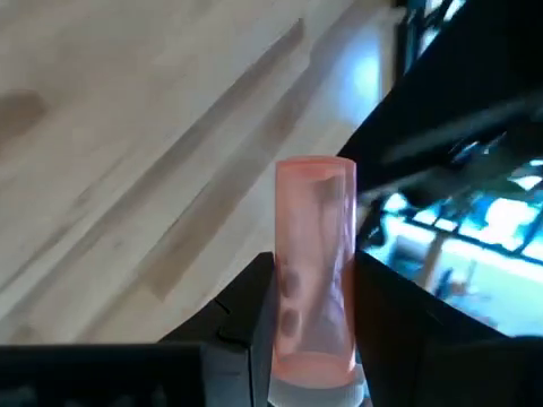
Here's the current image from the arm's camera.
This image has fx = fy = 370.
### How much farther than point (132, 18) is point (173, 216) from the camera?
66 millimetres

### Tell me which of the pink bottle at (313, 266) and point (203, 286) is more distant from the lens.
Point (203, 286)

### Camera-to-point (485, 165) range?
142 millimetres

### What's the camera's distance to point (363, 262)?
95 millimetres

